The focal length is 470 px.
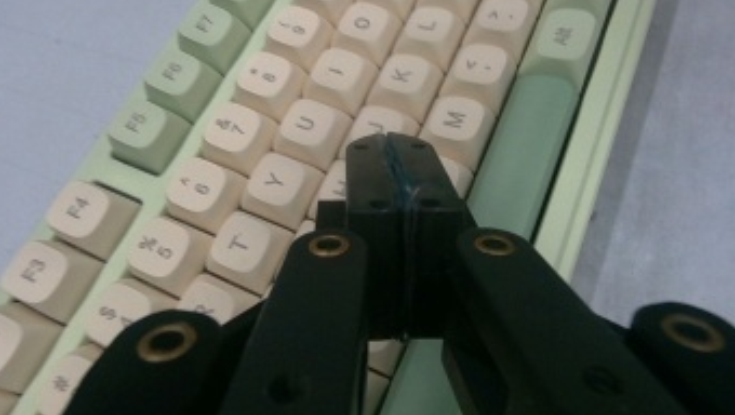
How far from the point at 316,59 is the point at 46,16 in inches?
6.80

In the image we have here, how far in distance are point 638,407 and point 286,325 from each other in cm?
4.1

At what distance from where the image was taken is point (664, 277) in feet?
0.415

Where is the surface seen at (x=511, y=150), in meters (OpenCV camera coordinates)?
(0.037, -0.015, 0.120)

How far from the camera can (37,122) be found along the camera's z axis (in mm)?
197

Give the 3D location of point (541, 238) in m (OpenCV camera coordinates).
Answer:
(0.042, 0.008, 0.115)

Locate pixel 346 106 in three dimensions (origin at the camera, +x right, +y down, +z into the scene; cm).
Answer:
(-0.6, -2.9, 13.4)

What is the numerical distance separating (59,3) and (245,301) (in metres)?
0.208

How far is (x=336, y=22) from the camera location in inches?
5.71

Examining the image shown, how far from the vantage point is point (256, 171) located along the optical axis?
0.413ft

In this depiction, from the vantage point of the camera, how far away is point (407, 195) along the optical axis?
0.086 m

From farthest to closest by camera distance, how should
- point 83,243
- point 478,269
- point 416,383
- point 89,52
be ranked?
point 89,52
point 83,243
point 416,383
point 478,269

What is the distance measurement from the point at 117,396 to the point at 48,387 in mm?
74

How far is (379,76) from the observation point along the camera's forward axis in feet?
0.440

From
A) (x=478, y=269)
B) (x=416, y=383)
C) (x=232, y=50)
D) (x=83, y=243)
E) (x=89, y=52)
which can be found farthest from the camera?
(x=89, y=52)

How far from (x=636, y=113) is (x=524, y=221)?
6.7 centimetres

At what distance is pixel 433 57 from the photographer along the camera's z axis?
13.5 cm

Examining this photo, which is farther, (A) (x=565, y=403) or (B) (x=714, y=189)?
(B) (x=714, y=189)

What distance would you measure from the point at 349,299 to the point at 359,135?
70 millimetres

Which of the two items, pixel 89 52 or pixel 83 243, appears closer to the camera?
pixel 83 243

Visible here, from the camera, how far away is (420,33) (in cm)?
13.7

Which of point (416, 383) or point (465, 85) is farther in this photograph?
point (465, 85)

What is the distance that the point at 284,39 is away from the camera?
140 millimetres
